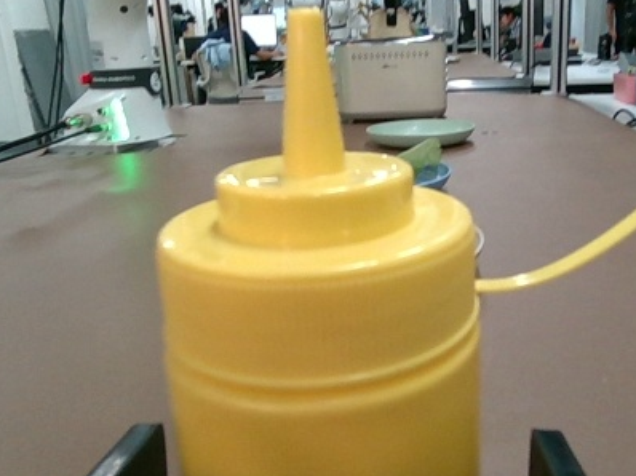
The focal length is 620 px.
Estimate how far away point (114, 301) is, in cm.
49.1
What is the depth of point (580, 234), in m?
0.60
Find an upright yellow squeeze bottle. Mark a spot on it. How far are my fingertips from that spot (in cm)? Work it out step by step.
Where the fingertips would meet: at (353, 441), depth ~ 16.4 cm
Upright yellow squeeze bottle: at (317, 357), depth ~ 9.6 cm
Ahead = object depth - fingertip depth = 9.6 - 16.4 = -6.8 cm
Right of the fingertips ~ -0.1 cm
Down from the fingertips ~ -3.8 cm
Distance = sqrt(ahead**2 + right**2 + down**2) = sqrt((-6.8)**2 + (-0.1)**2 + (-3.8)**2) = 7.8 cm
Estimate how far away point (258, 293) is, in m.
0.10
